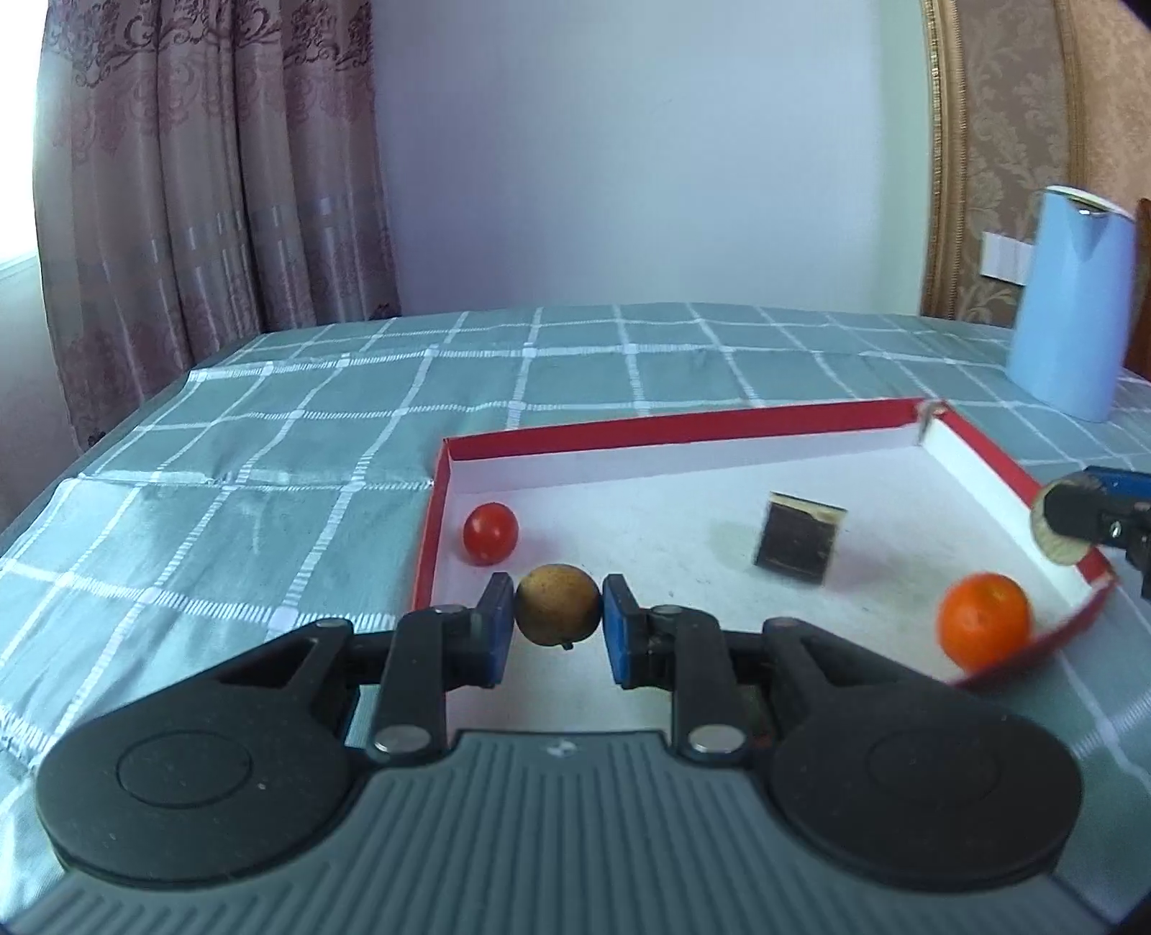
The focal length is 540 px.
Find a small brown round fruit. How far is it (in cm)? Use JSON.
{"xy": [558, 605], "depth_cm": 13.7}
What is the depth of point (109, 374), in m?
0.63
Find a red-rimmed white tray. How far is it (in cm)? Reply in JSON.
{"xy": [670, 429], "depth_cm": 30.2}
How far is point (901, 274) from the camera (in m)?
0.95
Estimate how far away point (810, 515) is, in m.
0.22
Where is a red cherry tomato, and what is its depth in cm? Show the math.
Location: (490, 533)
Edge pixels: (461, 534), (518, 534)
Apparent size = 518 - 461 = 57 px
Real size ~ 2.6 cm
Distance from the camera = focal length * real size / apparent size = 540 * 2.6 / 57 = 24.6 cm
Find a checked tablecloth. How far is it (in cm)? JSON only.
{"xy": [288, 432], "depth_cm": 38.3}
